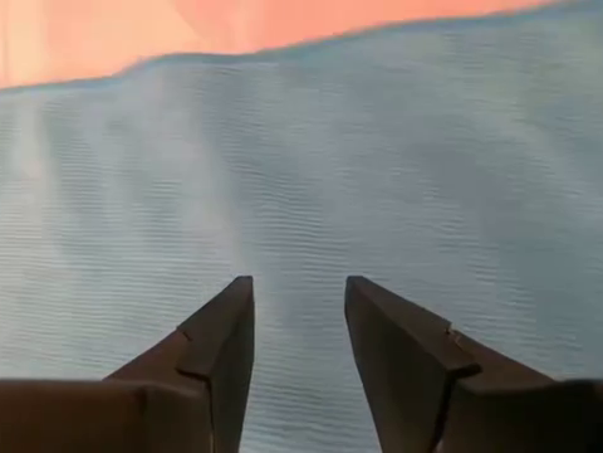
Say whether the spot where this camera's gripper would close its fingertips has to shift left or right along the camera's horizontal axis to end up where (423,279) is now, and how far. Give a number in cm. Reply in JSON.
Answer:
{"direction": "right", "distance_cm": 3.8}

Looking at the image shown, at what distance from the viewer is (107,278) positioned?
160 millimetres

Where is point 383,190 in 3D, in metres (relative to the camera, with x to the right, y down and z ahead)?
(0.027, -0.012, 0.140)

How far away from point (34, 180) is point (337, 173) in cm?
14.3

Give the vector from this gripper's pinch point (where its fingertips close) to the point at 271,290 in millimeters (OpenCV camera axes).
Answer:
(-11, 2, 32)

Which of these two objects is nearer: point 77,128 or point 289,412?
point 289,412

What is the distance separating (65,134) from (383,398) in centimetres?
17.9

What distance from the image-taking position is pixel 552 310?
0.397 feet

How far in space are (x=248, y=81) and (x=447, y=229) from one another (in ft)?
0.311

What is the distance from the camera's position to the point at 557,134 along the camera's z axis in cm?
13.1

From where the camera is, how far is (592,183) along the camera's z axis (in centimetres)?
12.5

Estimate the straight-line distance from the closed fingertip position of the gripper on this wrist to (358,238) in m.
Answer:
0.038

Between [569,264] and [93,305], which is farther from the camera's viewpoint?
[93,305]

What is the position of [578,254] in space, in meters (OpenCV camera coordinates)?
(0.079, 0.008, 0.122)

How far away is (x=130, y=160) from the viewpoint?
169 millimetres

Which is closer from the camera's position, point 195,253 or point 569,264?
point 569,264

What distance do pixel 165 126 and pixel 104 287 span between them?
7.2 centimetres

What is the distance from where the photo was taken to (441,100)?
0.464 feet

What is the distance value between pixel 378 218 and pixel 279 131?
5.0cm

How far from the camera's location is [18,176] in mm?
184

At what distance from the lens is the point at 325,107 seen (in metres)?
0.152

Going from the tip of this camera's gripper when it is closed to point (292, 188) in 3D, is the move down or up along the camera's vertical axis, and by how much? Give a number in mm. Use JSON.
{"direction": "up", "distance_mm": 34}

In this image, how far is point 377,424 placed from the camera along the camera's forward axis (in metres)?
0.088

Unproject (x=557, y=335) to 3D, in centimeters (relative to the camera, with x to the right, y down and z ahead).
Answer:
(7.1, 3.1, 11.9)
